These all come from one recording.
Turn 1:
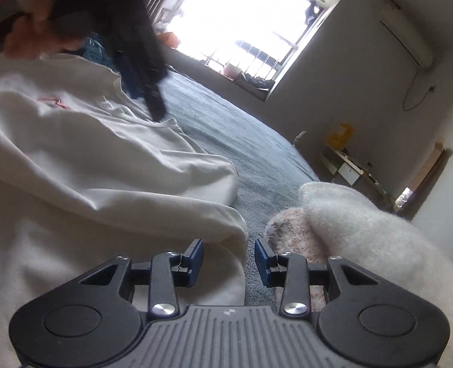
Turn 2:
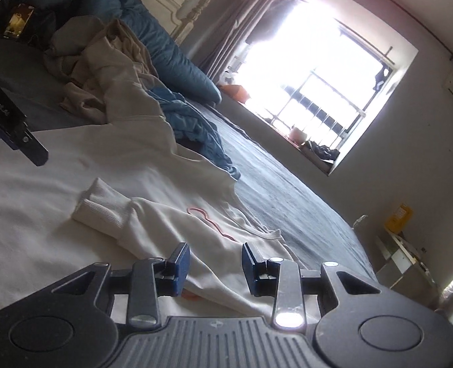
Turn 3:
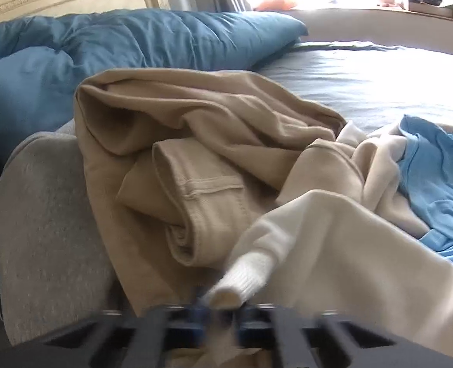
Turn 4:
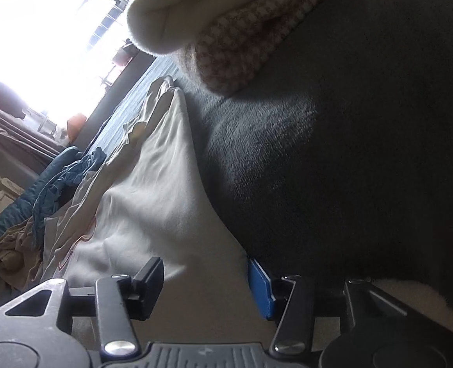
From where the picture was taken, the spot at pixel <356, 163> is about 14 cm away.
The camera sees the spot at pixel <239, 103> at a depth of 24 cm.
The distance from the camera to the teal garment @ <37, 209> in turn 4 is 69 cm.
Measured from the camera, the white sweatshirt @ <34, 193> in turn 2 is 21 cm away.
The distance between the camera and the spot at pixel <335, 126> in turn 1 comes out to 194 cm.
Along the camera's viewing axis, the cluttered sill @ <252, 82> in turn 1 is 209 cm out.
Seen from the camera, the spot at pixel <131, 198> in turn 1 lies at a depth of 14 cm.
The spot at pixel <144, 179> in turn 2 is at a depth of 38 cm.
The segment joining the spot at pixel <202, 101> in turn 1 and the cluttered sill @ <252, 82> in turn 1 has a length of 152 cm.
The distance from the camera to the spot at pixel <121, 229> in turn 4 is 28 cm.
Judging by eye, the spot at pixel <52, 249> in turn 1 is 10 cm from the camera.
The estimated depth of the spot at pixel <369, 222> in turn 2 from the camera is 200 cm.
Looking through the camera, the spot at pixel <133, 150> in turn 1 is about 20 cm away.
